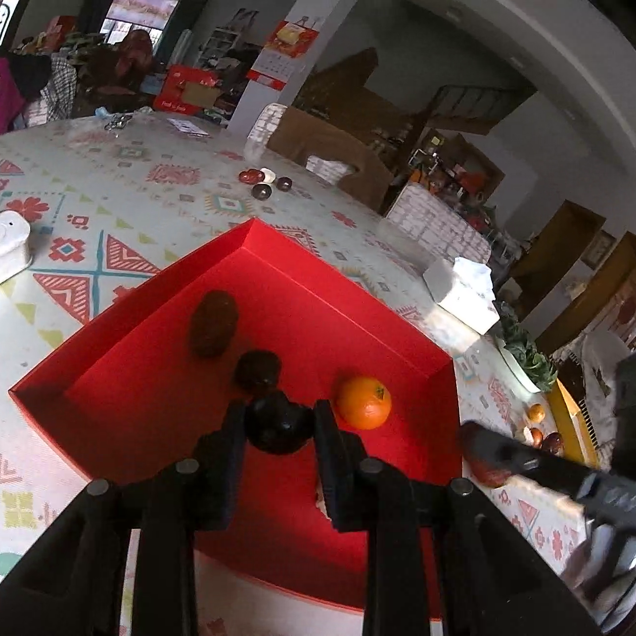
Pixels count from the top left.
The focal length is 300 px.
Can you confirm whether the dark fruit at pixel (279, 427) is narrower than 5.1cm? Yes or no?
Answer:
yes
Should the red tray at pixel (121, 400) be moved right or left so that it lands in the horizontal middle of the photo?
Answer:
right
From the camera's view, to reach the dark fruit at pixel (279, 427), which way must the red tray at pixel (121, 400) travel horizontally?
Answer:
right
